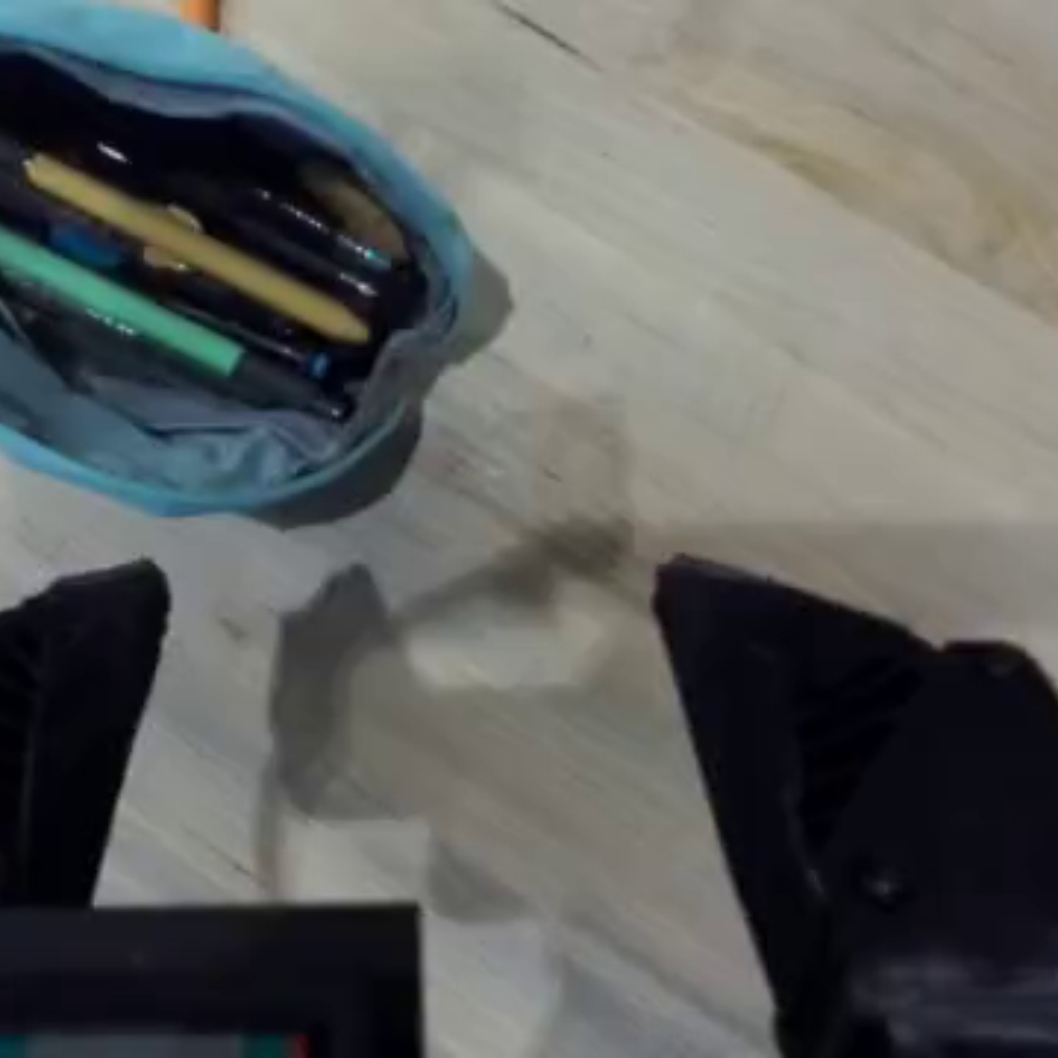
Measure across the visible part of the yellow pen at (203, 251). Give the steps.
Physical size ≈ 11.3 cm
Edge pixels: (35, 158), (359, 337)
Apparent size = √((359 - 35)² + (337 - 158)²) = 370 px
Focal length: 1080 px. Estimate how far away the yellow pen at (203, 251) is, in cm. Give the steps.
Distance = focal length · physical size / apparent size = 1080 · 11.3 / 370 = 33.0 cm
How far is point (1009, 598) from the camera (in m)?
0.314
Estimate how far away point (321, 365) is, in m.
0.308
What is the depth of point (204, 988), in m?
0.096
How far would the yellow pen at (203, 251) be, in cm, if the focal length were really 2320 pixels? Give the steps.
Distance = focal length · physical size / apparent size = 2320 · 11.3 / 370 = 70.9 cm
